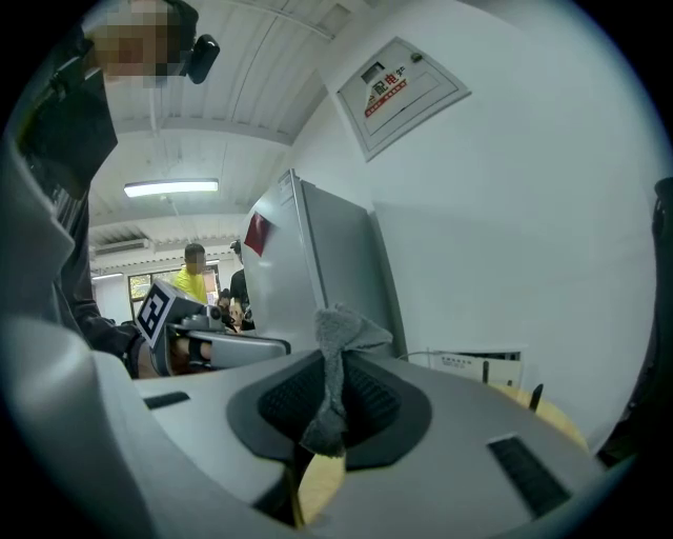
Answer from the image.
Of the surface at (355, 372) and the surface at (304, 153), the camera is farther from the surface at (304, 153).
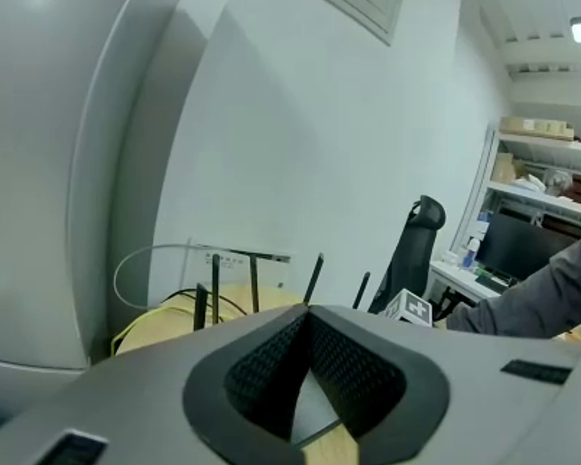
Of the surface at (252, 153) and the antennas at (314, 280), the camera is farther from the surface at (252, 153).
